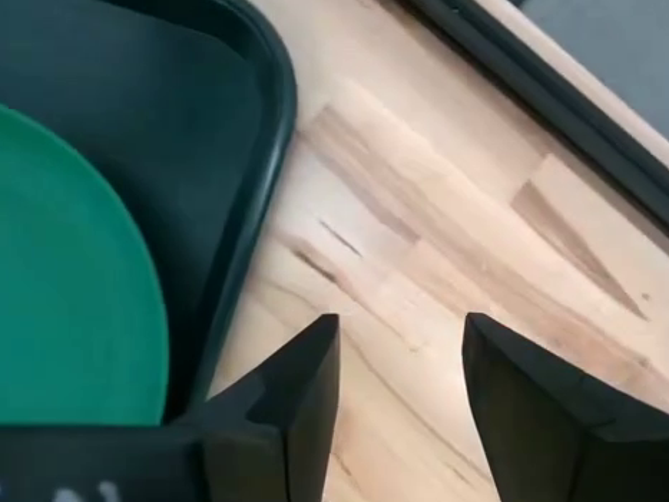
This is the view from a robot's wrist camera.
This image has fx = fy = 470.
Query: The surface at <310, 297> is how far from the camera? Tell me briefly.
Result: 26.3 centimetres or so.
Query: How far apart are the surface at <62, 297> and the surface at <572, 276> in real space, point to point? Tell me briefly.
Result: approx 28.5 centimetres
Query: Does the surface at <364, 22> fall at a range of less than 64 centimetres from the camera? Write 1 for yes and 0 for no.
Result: 1
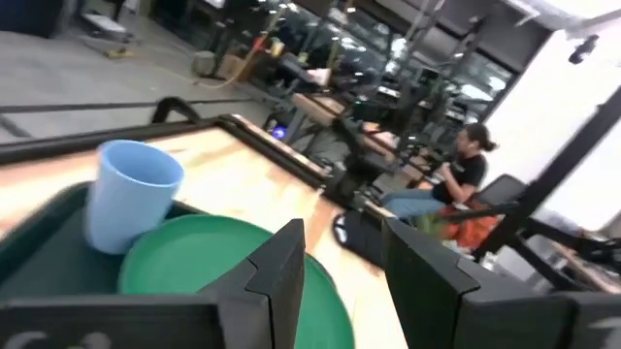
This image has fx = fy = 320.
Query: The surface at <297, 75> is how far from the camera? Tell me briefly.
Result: 439.4 centimetres or so.
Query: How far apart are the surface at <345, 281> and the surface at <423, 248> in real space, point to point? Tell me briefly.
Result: approx 47.2 centimetres
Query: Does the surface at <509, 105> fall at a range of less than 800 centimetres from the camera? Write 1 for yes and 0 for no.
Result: 1
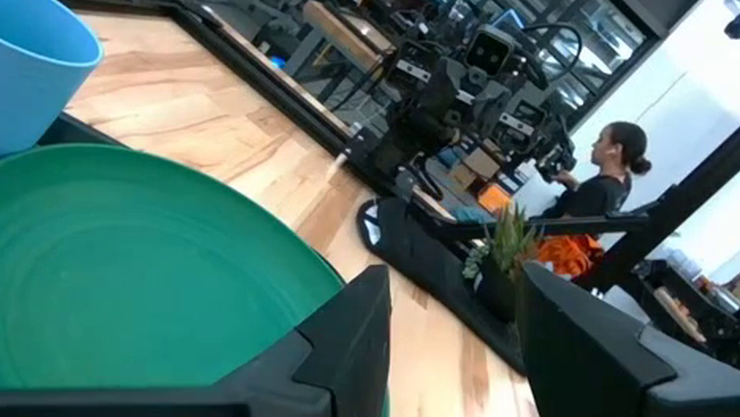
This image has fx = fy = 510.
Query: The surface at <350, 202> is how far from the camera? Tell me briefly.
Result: 67.3 centimetres or so.
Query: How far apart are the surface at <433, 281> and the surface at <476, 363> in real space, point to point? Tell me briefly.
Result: approx 11.0 centimetres
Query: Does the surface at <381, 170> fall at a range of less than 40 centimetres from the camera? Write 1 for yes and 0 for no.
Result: 0
